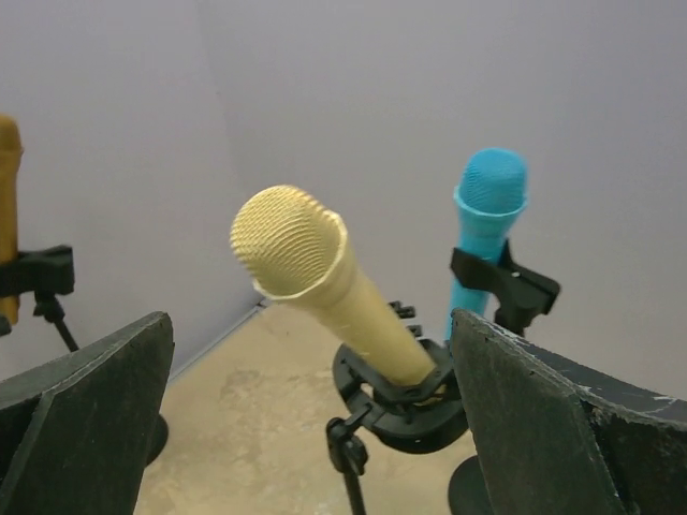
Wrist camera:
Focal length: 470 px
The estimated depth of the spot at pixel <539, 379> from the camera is 98 mm.
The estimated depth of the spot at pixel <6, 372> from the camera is 602 mm.
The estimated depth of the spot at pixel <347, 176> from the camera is 696 mm.
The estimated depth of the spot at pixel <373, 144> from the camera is 639 mm.
